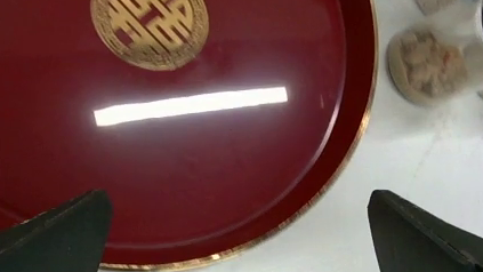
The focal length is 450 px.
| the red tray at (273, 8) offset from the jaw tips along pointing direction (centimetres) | 18.8 |
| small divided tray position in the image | Not in the image. |
